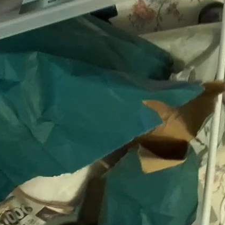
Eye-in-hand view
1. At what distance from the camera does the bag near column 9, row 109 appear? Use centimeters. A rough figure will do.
Looks like 35cm.
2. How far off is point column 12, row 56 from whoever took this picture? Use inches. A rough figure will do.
Its depth is about 14in.
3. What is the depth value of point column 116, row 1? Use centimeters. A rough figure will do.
32cm or so.
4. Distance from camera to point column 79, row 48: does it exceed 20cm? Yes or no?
Yes
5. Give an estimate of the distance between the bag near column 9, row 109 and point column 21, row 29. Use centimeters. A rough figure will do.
That's roughly 7cm.
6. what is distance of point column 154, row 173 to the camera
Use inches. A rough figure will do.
Approximately 14in.
